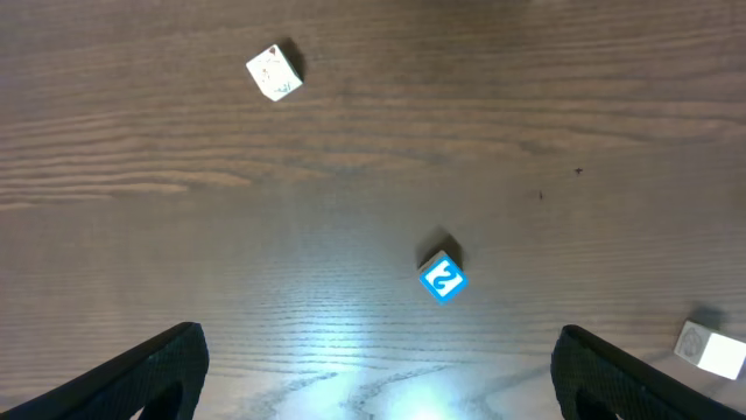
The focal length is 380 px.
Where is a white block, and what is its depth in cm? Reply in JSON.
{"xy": [271, 69], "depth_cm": 30.8}
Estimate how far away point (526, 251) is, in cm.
33.1
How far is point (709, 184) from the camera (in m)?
0.32
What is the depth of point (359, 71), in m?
0.33
